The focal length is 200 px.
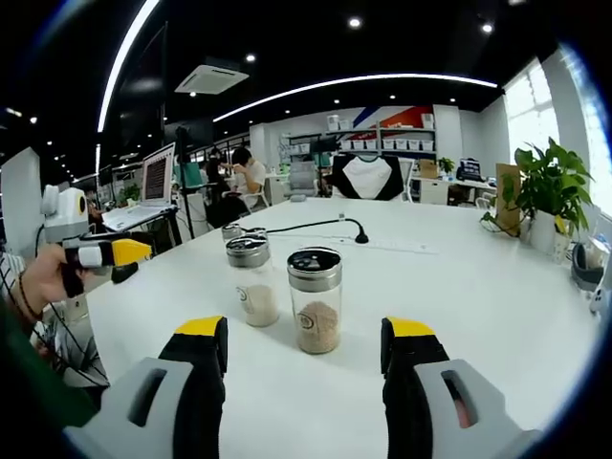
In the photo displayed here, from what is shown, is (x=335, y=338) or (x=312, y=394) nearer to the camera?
(x=312, y=394)

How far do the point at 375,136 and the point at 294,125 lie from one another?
249.0 cm

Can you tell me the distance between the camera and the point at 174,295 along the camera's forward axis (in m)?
0.324

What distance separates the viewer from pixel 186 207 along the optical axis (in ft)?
5.550

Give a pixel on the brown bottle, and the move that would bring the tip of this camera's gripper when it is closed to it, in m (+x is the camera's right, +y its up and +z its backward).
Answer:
(315, 300), offset (-0.001, -0.012, -0.051)

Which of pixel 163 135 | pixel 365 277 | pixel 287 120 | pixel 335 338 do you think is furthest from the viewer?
pixel 287 120

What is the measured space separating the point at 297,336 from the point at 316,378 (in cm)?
5.8

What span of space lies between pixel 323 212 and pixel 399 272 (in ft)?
1.704

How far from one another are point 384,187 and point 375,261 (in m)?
0.898

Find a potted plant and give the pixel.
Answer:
(545, 186)

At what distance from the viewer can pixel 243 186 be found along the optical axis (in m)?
2.175

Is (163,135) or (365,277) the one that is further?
(163,135)

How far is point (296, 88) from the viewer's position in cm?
326.3

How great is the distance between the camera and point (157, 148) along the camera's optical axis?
65.2 centimetres

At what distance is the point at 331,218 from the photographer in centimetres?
75.0

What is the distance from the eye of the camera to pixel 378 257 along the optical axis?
1.413 feet

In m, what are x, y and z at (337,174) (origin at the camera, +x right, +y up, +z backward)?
(0.212, 0.348, -1.259)

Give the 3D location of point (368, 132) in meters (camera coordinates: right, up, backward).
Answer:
(1.642, 2.449, -4.548)

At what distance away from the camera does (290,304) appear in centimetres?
30.5
